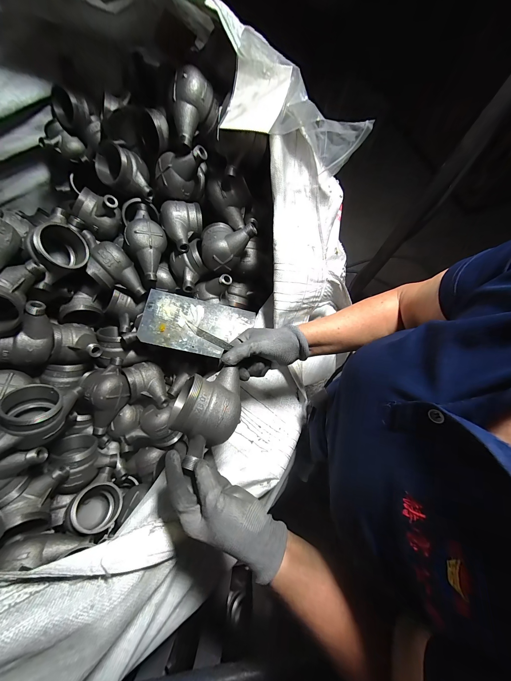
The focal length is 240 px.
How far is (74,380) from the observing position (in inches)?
20.09

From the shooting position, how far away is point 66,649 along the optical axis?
24.8 centimetres

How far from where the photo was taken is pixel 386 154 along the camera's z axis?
103.2cm

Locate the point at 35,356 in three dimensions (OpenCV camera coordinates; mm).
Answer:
(-396, 28, 440)

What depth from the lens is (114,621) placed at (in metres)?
0.270

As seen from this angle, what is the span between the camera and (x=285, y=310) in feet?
1.615

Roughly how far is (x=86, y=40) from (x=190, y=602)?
3.411 ft

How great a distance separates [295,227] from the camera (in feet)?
1.518

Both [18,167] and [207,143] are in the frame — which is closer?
[207,143]

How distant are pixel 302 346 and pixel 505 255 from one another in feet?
0.774

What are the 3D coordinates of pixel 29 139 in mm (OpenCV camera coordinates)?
(-532, -475, 576)

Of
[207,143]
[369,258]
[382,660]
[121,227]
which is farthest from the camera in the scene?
[369,258]

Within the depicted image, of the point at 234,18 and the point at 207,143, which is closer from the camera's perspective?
the point at 234,18

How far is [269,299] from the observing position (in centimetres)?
54.5

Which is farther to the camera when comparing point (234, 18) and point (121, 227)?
point (121, 227)

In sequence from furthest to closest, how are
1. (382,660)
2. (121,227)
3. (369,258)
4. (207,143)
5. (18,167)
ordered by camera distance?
(369,258), (18,167), (121,227), (207,143), (382,660)

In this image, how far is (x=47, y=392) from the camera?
1.403 ft

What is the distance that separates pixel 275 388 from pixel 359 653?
364 mm

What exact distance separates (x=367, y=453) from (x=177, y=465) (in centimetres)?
21.8

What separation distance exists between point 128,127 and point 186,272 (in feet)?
0.987

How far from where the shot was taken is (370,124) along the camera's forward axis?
364mm

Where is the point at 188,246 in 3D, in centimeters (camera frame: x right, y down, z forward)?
(-14.1, -19.7, 51.3)

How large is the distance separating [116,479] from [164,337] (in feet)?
1.097
